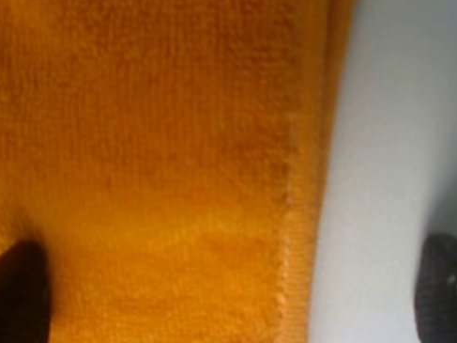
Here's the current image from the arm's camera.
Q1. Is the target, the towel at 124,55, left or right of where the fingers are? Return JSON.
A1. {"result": "left"}

